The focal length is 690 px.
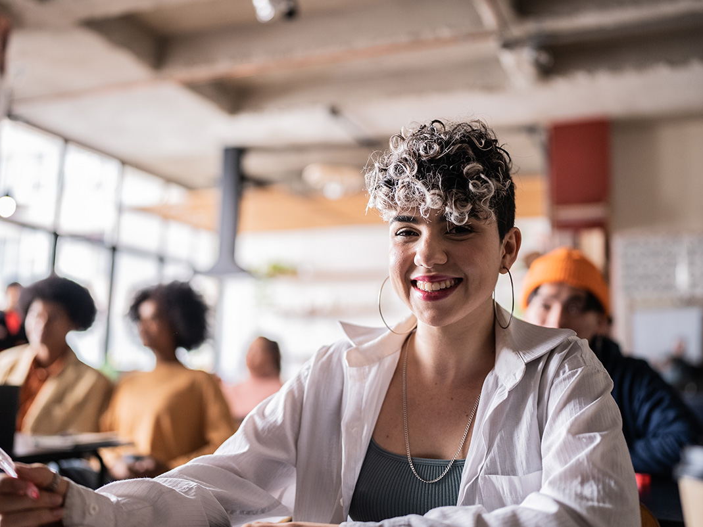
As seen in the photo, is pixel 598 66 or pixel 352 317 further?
pixel 352 317

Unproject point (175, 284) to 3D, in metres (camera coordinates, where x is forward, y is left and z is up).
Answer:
(3.92, 1.00, -0.12)

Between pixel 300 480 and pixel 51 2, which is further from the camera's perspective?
pixel 51 2

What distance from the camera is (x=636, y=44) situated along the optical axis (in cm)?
621

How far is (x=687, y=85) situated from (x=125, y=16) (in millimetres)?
5198

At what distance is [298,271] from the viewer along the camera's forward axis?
13.3 metres

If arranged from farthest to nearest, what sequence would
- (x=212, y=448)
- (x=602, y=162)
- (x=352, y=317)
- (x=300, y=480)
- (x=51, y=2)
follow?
(x=352, y=317) → (x=602, y=162) → (x=51, y=2) → (x=212, y=448) → (x=300, y=480)

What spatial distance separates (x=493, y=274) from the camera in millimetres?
1565

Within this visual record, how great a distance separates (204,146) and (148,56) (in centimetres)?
248

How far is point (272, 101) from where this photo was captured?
7.56 metres

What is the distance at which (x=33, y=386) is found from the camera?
3750 mm

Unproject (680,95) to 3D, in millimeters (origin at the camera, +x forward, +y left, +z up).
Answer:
(6745, -3212, 1638)

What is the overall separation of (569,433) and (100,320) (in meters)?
8.54

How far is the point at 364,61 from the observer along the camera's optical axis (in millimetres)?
6848

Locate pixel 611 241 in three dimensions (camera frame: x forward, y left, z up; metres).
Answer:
(7.33, -2.76, 0.23)

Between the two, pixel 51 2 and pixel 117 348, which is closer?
pixel 51 2

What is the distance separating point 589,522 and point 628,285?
22.0 feet

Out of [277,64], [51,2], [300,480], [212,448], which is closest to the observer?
[300,480]

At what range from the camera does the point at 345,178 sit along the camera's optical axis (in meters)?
8.66

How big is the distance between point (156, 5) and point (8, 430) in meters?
3.49

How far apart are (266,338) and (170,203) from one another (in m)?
5.83

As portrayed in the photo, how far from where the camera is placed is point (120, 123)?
7980mm

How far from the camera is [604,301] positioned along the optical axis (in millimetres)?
2733
